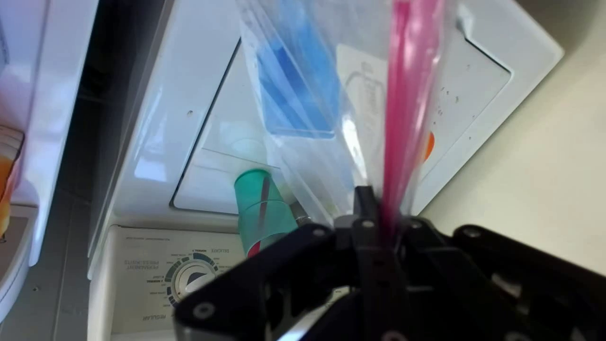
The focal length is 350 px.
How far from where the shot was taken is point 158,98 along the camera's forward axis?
43.3cm

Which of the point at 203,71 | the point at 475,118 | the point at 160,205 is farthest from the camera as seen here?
the point at 475,118

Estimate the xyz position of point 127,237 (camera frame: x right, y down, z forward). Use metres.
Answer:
(-0.268, 0.098, 0.521)

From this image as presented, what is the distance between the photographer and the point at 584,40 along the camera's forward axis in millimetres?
701

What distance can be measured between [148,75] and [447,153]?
619mm

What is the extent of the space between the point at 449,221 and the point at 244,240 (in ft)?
1.986

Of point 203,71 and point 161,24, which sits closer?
point 161,24

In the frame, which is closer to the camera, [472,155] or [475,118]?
[475,118]

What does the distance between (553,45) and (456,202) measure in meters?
0.400

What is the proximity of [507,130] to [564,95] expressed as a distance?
125mm

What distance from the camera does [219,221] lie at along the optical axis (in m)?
0.620

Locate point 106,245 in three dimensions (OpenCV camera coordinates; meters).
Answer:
(-0.294, 0.108, 0.512)

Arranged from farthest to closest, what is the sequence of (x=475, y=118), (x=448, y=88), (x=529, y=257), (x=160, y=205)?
1. (x=475, y=118)
2. (x=448, y=88)
3. (x=160, y=205)
4. (x=529, y=257)

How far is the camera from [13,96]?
37.2 cm

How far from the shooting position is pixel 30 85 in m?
0.371

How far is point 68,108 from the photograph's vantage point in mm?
400

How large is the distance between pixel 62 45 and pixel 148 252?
30.4cm

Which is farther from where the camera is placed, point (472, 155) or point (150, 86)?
point (472, 155)

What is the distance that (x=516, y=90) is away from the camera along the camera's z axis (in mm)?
699

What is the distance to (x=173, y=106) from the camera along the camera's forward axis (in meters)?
0.447

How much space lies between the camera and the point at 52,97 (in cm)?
38.6

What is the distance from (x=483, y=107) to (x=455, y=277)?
0.707 meters

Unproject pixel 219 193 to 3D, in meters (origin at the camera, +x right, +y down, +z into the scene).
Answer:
(-0.142, 0.036, 0.575)
